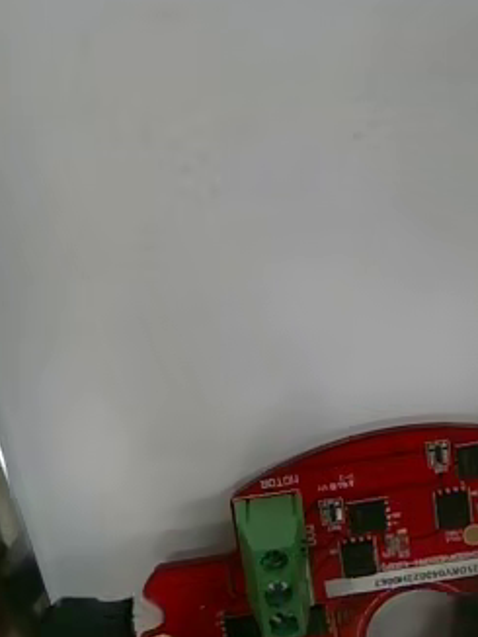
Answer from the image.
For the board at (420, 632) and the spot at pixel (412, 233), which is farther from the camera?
the board at (420, 632)

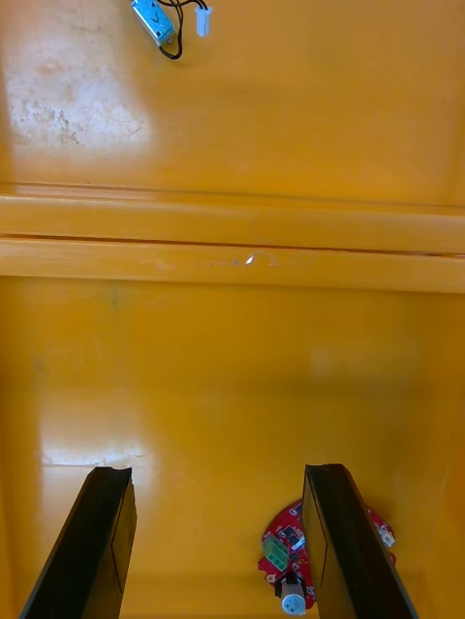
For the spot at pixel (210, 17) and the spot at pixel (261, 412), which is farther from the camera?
the spot at pixel (261, 412)

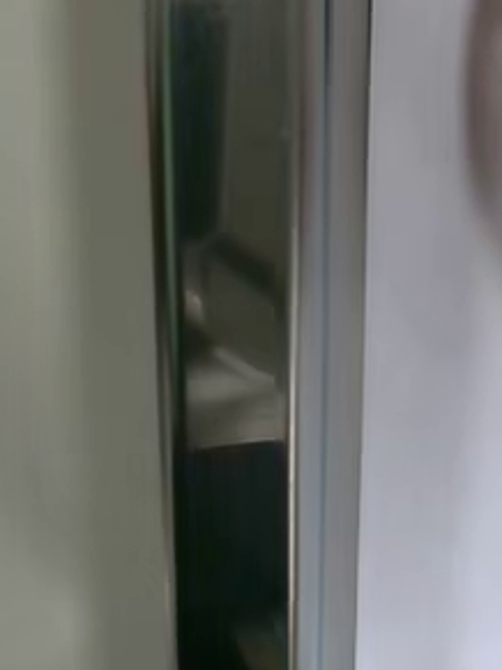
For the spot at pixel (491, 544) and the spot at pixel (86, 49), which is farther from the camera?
the spot at pixel (491, 544)

